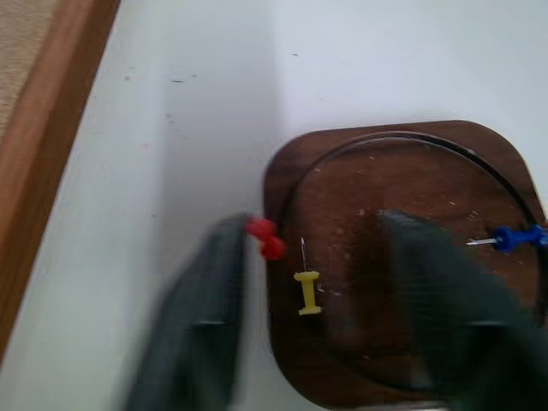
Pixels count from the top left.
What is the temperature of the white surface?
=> It cannot be determined from the photo.
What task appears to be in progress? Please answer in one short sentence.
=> The gripper appears to be handling small push pins.
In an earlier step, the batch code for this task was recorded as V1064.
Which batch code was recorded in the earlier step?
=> V1064
Measure the point at (116, 80) to the tray seen at (403, 172), straight line.
=> 5.0 inches.
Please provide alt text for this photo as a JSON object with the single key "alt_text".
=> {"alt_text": "Red, yellow and blue push pins near blurred gripper fingers, with a dark brown square piece with rounded corners on a white surface."}
